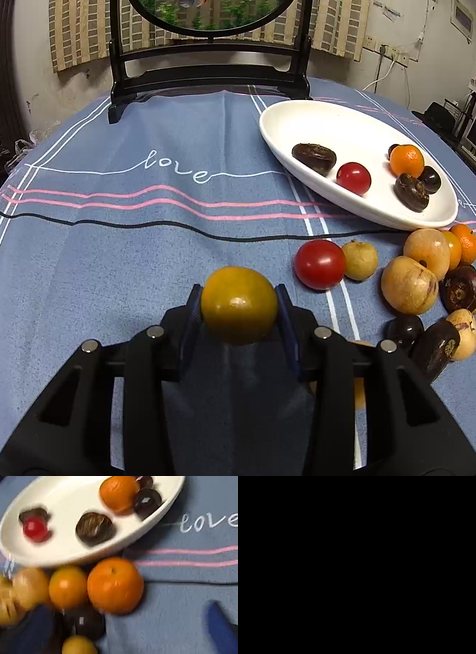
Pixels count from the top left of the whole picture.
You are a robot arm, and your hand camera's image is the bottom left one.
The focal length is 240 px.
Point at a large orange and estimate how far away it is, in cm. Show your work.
Location: (115, 584)
Opposite edges: (86, 581), (144, 590)
Apparent size = √((144 - 86)² + (590 - 581)²) = 59 px
True size ≈ 4.5 cm
Distance from the camera = focal length × true size / apparent size = 240 × 4.5 / 59 = 18.3 cm
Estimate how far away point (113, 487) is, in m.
0.251
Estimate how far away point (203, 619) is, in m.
0.160
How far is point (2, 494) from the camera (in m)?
0.475
